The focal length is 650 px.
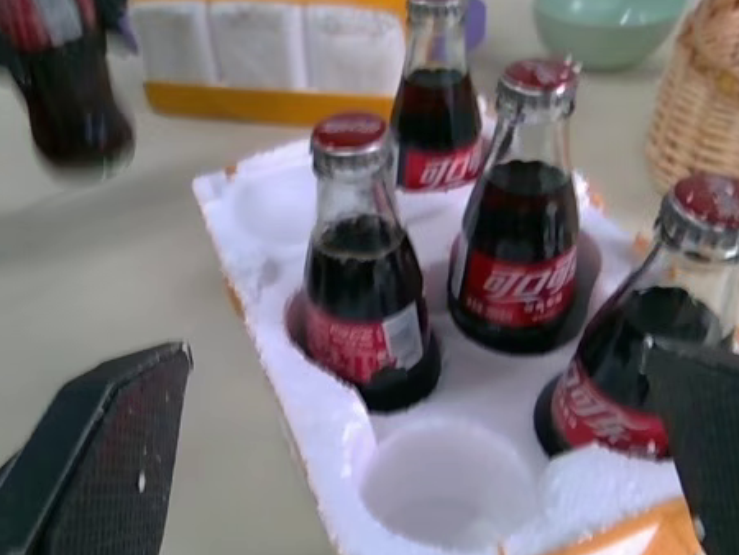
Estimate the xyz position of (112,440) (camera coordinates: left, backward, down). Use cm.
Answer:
(2.8, -6.8, 1.8)

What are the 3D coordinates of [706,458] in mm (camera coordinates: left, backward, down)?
(-43, -85, 23)

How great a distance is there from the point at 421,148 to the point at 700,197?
0.172m

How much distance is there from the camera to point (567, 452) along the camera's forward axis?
0.808 ft

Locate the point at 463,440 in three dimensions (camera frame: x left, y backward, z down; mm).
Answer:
(-38, -262, 66)

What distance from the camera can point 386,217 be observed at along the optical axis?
24.1cm

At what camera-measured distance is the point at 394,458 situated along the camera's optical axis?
25.2 cm

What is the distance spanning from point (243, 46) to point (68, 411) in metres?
0.518

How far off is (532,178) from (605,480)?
11.3cm

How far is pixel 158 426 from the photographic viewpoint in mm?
82

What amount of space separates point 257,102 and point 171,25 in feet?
0.305

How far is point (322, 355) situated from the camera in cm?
26.6

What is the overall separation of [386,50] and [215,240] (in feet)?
0.861

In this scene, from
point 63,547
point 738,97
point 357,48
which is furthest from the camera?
point 357,48

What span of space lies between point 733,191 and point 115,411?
18.2cm

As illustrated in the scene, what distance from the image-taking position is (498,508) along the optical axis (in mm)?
229

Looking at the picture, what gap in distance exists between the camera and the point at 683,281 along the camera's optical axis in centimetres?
19.9

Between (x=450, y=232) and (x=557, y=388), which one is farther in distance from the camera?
(x=450, y=232)

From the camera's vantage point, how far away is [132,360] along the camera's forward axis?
3.28 inches

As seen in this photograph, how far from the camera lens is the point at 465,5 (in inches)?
12.46

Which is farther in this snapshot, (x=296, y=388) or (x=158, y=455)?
(x=296, y=388)

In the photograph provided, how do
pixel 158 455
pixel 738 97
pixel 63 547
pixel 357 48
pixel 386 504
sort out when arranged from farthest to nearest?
pixel 357 48
pixel 738 97
pixel 386 504
pixel 158 455
pixel 63 547
